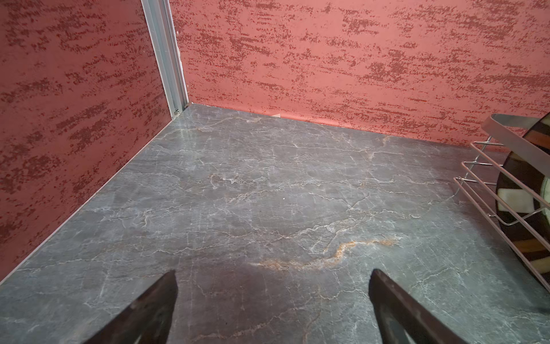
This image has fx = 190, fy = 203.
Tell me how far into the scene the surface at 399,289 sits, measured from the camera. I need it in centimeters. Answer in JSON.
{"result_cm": 7.7}

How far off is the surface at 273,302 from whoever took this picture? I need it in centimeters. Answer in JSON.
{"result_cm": 17.3}

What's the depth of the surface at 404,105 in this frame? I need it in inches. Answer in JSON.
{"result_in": 15.8}

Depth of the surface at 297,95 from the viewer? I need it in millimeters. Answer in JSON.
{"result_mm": 425}

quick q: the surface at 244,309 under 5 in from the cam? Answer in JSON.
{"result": false}

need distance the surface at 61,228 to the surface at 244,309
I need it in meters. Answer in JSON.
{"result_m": 0.214}

